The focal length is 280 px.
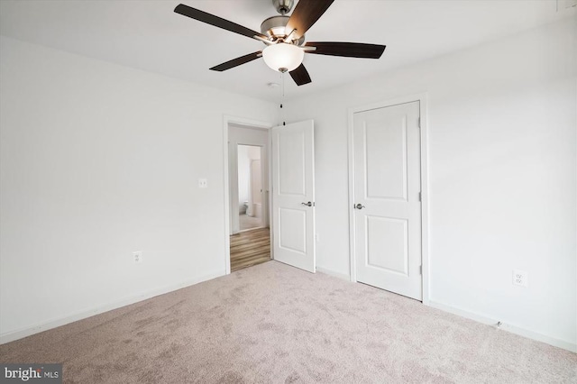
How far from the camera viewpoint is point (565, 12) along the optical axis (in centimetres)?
193

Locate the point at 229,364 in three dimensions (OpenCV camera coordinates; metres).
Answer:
(-0.41, 1.19, 1.90)

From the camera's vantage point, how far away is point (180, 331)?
2316 millimetres

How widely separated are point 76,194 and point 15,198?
15.5 inches

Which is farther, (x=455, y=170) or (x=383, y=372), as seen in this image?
(x=455, y=170)

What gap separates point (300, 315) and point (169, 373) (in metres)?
1.17

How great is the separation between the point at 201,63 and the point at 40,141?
1555 mm

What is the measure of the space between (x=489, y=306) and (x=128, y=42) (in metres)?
3.81

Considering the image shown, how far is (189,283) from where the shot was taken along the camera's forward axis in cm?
330

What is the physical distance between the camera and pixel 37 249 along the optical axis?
92.0 inches

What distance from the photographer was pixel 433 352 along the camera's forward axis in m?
2.00

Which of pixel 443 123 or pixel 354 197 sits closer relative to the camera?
pixel 443 123

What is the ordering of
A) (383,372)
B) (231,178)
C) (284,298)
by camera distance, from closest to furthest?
1. (383,372)
2. (284,298)
3. (231,178)

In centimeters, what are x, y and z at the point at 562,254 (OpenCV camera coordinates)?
(204, 47, 206)

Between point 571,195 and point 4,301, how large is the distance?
14.5 feet

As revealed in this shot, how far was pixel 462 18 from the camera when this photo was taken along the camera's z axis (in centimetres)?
198

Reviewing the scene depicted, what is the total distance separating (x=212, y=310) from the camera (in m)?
2.68

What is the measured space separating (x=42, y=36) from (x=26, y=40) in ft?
0.64

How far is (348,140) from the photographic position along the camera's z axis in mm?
3336

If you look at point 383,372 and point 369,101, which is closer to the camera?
point 383,372

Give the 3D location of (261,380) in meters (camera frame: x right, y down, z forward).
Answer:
(-0.17, 1.19, 1.74)

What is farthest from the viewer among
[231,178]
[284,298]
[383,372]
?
[231,178]

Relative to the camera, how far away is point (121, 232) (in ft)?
9.14
